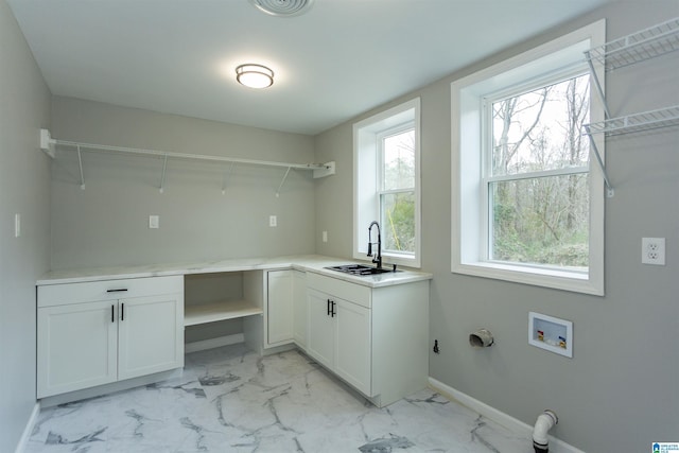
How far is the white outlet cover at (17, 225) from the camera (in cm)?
180.3
